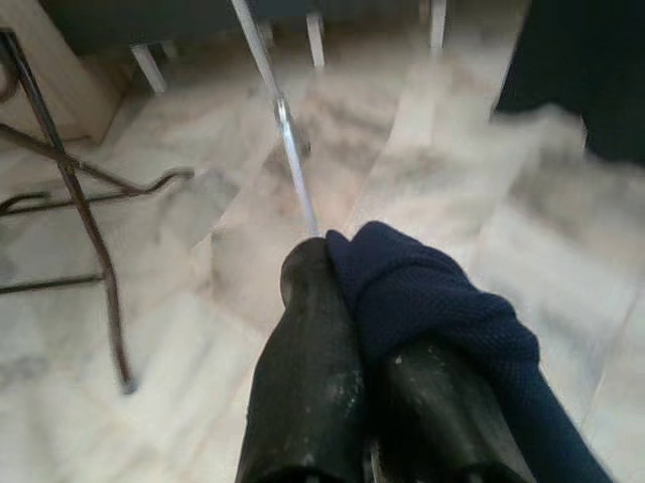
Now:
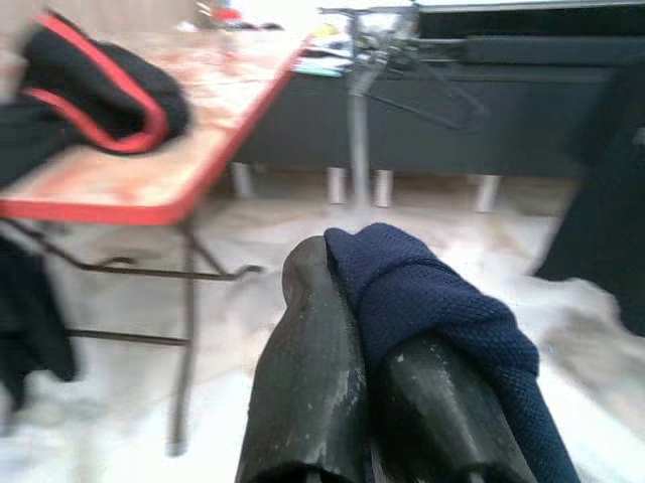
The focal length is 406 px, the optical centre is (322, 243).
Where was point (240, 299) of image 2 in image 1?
[173, 211]
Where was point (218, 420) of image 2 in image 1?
[169, 347]
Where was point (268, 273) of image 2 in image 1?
[199, 174]
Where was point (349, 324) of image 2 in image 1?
on the gripper
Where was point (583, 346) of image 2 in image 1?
[556, 182]
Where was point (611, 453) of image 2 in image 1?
[587, 290]
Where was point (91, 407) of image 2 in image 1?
[33, 363]
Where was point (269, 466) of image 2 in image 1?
on the gripper
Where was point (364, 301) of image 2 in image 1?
on the gripper
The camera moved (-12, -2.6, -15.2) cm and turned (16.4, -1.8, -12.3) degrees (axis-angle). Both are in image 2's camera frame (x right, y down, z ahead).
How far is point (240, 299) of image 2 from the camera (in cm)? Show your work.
Same point in image 1: (173, 211)
Lens distortion: small
With the camera's turn undone = (173, 211) rotated by (-16.4, 1.8, 12.3) degrees = (184, 297)
Disparity in x = 184 - 240 = -56 px
Pixels from centre = 184 - 322 = -138 px
Depth = (focal length × move right - pixels from centre × move ahead) / disparity = (406 × (-12) - (-138) × (-15.2)) / (-56) = (-4872 - 2097.6) / (-56) = -6969.6 / (-56) = 124.5 cm
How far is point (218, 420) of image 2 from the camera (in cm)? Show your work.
Same point in image 1: (169, 347)
Lens distortion: small
With the camera's turn undone = (169, 347) rotated by (-16.4, 1.8, 12.3) degrees = (134, 442)
Disparity in x = 134 - 218 = -84 px
Pixels from centre = 134 - 322 = -188 px
Depth = (focal length × move right - pixels from centre × move ahead) / disparity = (406 × (-12) - (-188) × (-15.2)) / (-84) = (-4872 - 2857.6) / (-84) = -7729.6 / (-84) = 92.0 cm
